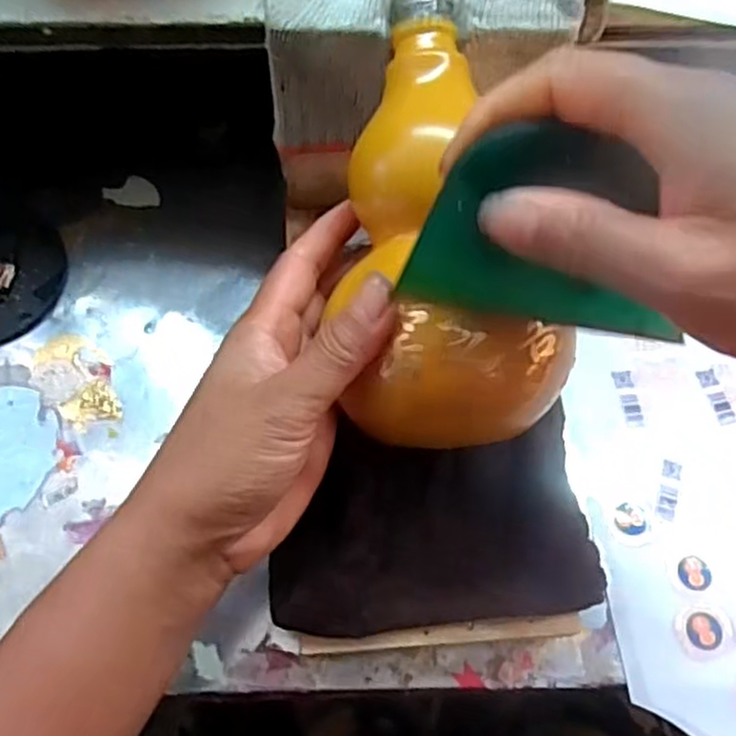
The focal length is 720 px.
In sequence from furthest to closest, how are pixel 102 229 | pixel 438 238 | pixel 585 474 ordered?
pixel 102 229 → pixel 585 474 → pixel 438 238

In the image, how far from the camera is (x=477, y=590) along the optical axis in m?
0.306

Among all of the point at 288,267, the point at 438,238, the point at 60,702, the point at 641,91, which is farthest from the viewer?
the point at 288,267

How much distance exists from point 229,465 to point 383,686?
0.149 m

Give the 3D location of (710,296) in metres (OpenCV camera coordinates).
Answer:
(0.087, -0.018, 0.180)

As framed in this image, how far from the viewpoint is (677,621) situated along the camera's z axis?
338mm

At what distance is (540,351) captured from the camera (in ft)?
0.843

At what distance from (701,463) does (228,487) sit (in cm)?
25.8

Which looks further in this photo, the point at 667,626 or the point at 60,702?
the point at 667,626

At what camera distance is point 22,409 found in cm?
37.4

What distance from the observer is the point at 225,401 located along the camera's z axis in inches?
9.92

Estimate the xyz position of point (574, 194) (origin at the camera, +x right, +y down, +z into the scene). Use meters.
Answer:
(0.058, -0.049, 0.200)

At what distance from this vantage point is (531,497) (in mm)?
323

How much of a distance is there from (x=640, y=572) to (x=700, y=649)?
0.138 feet

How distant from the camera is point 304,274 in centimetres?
29.3

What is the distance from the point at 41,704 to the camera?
24.2 cm

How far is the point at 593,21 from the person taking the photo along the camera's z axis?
0.303m

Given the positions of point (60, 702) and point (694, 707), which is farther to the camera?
point (694, 707)

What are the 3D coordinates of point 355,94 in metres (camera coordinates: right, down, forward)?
(-0.005, -0.118, 0.313)

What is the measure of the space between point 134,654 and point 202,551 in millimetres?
42

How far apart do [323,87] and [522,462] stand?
7.41 inches

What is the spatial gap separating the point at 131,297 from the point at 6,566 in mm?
154

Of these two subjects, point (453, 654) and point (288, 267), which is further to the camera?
point (453, 654)
